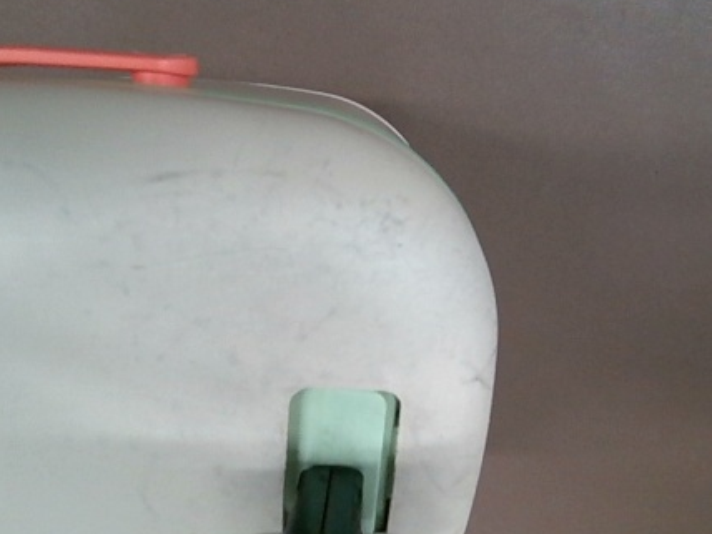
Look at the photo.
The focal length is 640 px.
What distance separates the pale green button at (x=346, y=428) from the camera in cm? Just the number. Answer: 15.5
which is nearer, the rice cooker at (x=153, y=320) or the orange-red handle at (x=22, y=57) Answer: rice cooker
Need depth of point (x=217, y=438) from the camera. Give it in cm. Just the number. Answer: 15.3
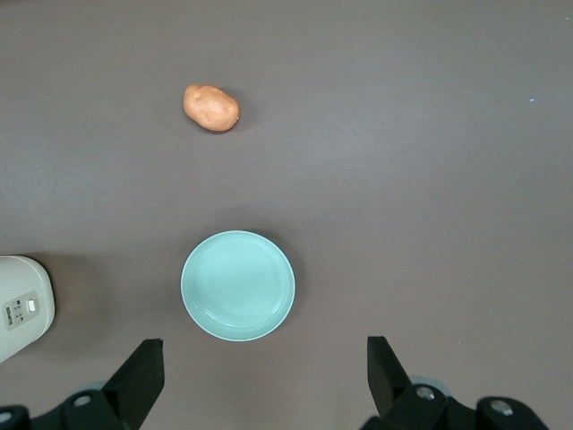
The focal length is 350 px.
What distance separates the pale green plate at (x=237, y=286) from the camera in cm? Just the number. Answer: 62.1
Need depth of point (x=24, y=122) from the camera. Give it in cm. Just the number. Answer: 60.2
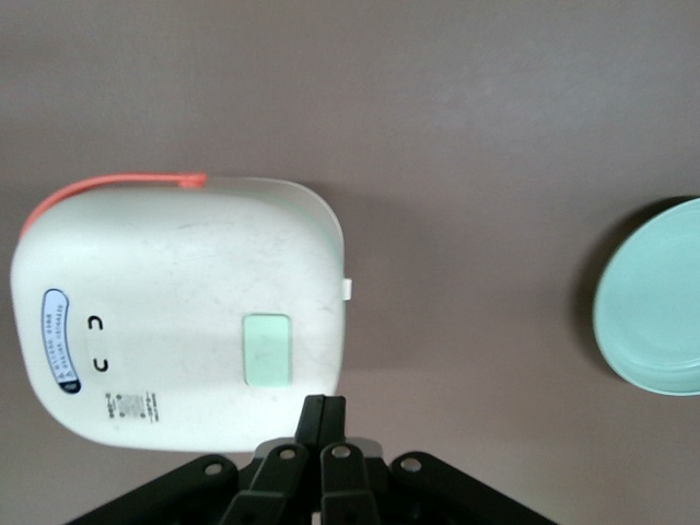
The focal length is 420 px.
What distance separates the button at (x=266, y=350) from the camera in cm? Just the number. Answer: 23.5
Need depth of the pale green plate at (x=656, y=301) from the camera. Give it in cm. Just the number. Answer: 41.0
